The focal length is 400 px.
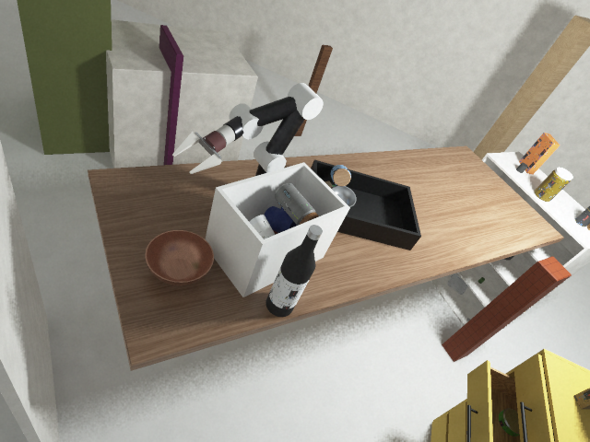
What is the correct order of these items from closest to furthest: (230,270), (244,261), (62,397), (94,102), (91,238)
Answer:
(244,261)
(230,270)
(62,397)
(91,238)
(94,102)

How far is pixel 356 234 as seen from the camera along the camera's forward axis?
1.329 metres

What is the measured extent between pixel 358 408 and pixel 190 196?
3.907ft

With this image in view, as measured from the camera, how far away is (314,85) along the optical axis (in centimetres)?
280.7

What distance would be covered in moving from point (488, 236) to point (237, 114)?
107.8 cm

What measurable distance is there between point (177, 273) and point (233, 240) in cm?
18.0

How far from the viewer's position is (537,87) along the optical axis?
2461 millimetres

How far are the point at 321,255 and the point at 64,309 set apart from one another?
117.5 centimetres

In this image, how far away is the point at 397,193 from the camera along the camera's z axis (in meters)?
1.516

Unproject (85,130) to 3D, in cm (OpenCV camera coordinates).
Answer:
(-116.7, -50.5, 221.9)

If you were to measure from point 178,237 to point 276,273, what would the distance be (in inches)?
10.94

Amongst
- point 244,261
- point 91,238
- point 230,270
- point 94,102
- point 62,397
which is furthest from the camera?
point 94,102

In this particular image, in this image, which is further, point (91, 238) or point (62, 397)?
point (91, 238)

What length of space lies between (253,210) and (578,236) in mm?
1448

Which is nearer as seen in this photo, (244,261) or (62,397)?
(244,261)

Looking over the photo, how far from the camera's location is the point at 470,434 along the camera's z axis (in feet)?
4.170

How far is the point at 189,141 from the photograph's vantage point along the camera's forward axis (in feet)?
3.458

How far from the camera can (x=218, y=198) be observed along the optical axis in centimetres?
98.7

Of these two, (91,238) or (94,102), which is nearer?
(91,238)

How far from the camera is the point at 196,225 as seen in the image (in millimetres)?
1170

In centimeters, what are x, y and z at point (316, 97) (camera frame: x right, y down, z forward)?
(5.9, -33.7, 108.4)

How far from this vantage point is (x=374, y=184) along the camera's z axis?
1.492 metres

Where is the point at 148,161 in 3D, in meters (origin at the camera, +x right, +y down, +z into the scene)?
(-0.857, -0.349, 2.339)
